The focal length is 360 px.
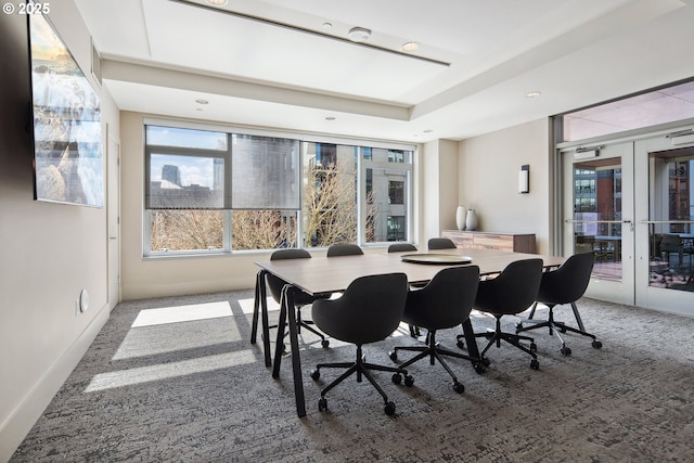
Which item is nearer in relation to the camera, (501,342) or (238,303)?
(501,342)

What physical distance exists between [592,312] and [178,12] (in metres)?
5.27

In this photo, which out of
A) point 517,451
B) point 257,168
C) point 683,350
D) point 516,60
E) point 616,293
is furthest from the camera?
point 257,168

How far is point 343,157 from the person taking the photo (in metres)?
6.70

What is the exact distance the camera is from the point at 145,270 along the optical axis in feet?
16.7

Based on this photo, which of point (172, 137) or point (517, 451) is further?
point (172, 137)

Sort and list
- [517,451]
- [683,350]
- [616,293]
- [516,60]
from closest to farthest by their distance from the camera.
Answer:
[517,451] → [683,350] → [516,60] → [616,293]

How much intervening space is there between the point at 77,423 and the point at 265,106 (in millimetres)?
3924

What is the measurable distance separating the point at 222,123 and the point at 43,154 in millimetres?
3921

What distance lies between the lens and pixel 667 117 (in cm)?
412

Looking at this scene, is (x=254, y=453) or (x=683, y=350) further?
(x=683, y=350)

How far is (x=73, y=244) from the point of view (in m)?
2.80

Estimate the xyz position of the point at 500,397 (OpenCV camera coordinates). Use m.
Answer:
(0.97, 1.05, 2.26)

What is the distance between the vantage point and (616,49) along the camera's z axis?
10.3ft

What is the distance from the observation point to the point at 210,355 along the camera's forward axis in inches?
119

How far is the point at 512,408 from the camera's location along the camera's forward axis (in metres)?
2.13

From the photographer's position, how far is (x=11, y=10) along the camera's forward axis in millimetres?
1772

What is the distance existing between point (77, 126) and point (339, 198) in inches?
182

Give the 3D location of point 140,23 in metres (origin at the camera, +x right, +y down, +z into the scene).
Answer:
(-1.83, -1.85, 3.17)

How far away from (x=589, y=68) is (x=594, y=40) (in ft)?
1.96

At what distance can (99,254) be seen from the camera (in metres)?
3.71

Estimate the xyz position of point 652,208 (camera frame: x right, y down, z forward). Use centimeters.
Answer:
(368, -27, 430)

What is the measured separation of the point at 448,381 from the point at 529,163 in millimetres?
4274
